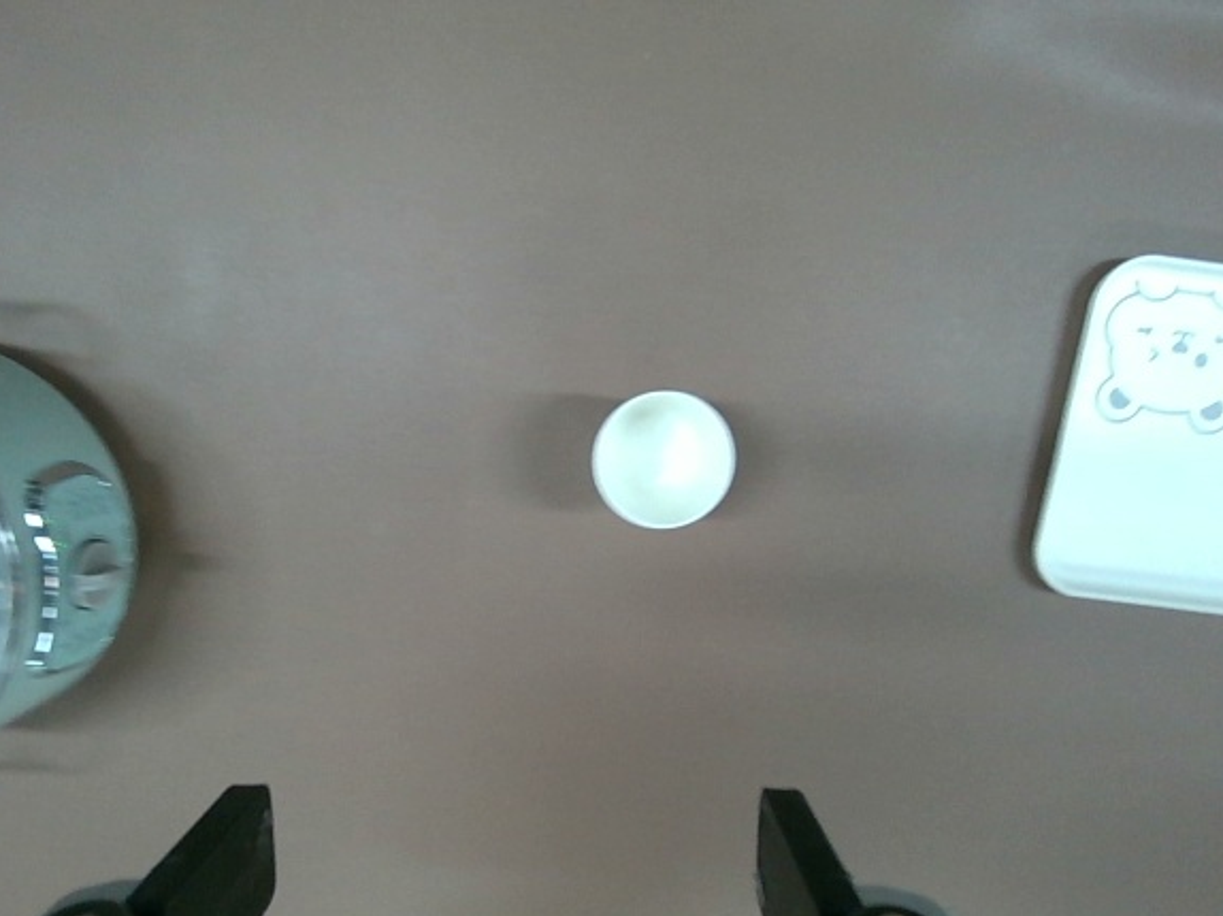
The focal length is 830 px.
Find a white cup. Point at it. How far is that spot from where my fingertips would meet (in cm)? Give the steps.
Where the fingertips would meet: at (515, 832), depth ≈ 16.4 cm
White cup: at (667, 446), depth ≈ 46.3 cm
Ahead = object depth − fingertip depth = 46.3 − 16.4 = 29.9 cm
Right of the fingertips ≈ 6.7 cm
Down from the fingertips ≈ -10.4 cm
Straight-line distance = √(ahead² + right² + down²) = √(29.9² + 6.7² + (-10.4)²) = 32.4 cm
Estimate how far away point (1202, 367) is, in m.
0.531
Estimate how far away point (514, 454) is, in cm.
54.5
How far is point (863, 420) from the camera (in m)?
0.540
